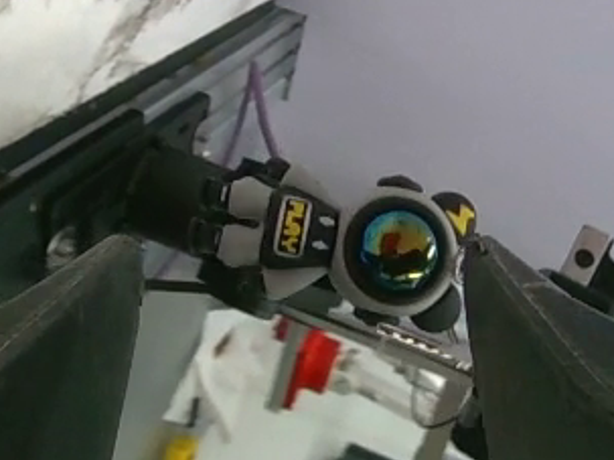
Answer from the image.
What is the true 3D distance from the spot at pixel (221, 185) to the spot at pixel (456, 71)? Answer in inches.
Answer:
about 12.4 in
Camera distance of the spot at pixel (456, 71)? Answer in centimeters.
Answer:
about 72.1 cm
